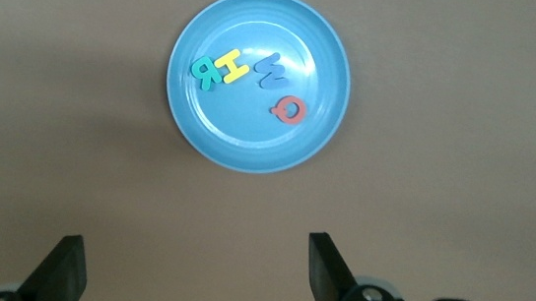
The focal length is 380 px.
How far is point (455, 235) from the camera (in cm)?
44.2
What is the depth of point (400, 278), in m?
0.45
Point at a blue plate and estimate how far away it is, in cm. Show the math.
Position in the image: (258, 81)
Edges: (167, 82), (349, 82)
Span in pixels = 349 - 167 = 182 px
True span ≈ 19.4 cm
Depth = focal length × true span / span in pixels = 380 × 19.4 / 182 = 40.5 cm
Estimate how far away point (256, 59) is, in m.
0.42
